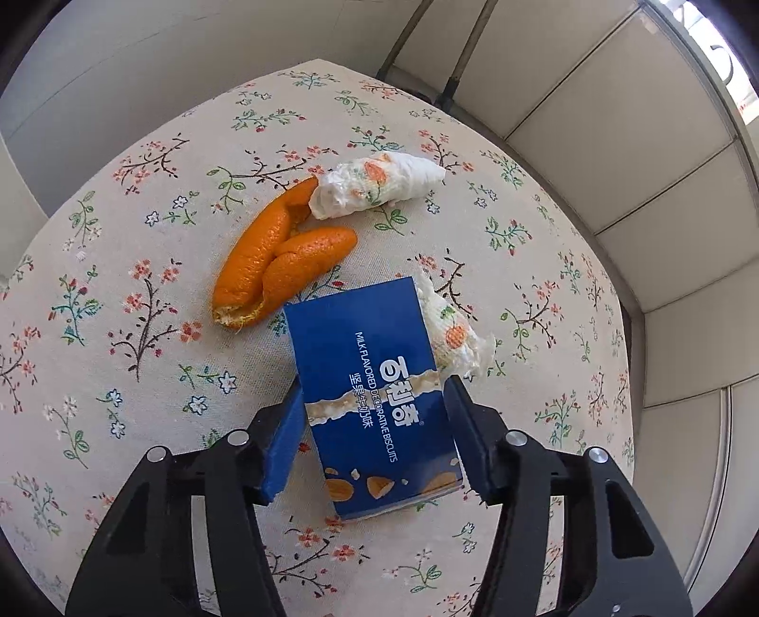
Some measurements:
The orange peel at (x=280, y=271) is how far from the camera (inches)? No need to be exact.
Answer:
5 in
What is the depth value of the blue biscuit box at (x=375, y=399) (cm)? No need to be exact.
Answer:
11 cm
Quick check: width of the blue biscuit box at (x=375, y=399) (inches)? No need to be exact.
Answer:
2 in
